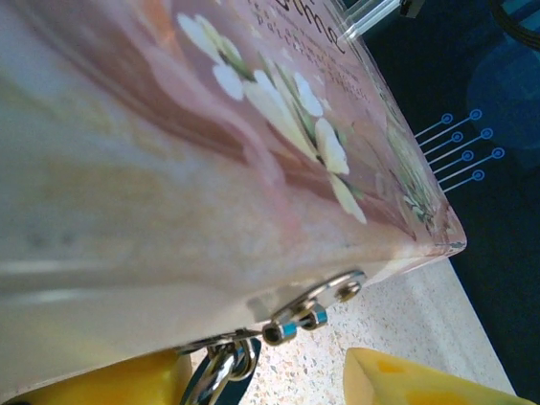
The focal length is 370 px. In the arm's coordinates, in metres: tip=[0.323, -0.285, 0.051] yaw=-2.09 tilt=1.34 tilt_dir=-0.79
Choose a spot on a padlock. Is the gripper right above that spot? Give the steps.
Padlock: at (212, 398)
Where the gripper would land: (240, 375)
Offset right in the picture ~ -0.012 m
Offset up in the picture ~ -0.011 m
Picture right, in the arm's axes = (cos(yaw), sin(yaw)) = (cos(-2.09), sin(-2.09)) = (-0.496, -0.868)
Picture up, in the arm's axes = (-sin(yaw), cos(yaw)) = (0.868, -0.496)
Move = offset right * picture right + offset up * picture up = -0.012 * (-0.496, -0.868) + (-0.011) * (0.868, -0.496) = (-0.004, 0.016) m
Target = tip + move = (0.323, -0.285) + (-0.004, 0.016) = (0.319, -0.269) m
Length of the move = sqrt((-0.004)**2 + 0.016**2) = 0.016 m
Lined up (within 0.02 m)? 0.016 < 0.02, so yes
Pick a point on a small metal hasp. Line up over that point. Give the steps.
Small metal hasp: at (314, 302)
Where the gripper would land: (240, 375)
Offset right in the picture ~ -0.013 m, ignoring height (the point only appears right of the landing spot because of the viewpoint)
Offset up in the picture ~ 0.003 m
Picture right, in the arm's axes = (cos(yaw), sin(yaw)) = (cos(-2.09), sin(-2.09)) = (-0.496, -0.868)
Picture up, in the arm's axes = (-sin(yaw), cos(yaw)) = (0.868, -0.496)
Move = offset right * picture right + offset up * picture up = -0.013 * (-0.496, -0.868) + 0.003 * (0.868, -0.496) = (0.009, 0.010) m
Target = tip + move = (0.323, -0.285) + (0.009, 0.010) = (0.332, -0.275) m
Length of the move = sqrt(0.009**2 + 0.010**2) = 0.013 m
Already lined up (within 0.02 m)? 0.013 < 0.02, so yes
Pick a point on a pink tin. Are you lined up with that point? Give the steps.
Pink tin: at (147, 143)
Where the gripper would land: (240, 375)
Offset right in the picture ~ -0.059 m
Offset up in the picture ~ 0.002 m
Picture right, in the arm's axes = (cos(yaw), sin(yaw)) = (cos(-2.09), sin(-2.09)) = (-0.496, -0.868)
Picture up, in the arm's axes = (-sin(yaw), cos(yaw)) = (0.868, -0.496)
Move = offset right * picture right + offset up * picture up = -0.059 * (-0.496, -0.868) + 0.002 * (0.868, -0.496) = (0.031, 0.050) m
Target = tip + move = (0.323, -0.285) + (0.031, 0.050) = (0.354, -0.235) m
Length of the move = sqrt(0.031**2 + 0.050**2) = 0.059 m
Lined up (within 0.02 m)? 0.059 >= 0.02, so no
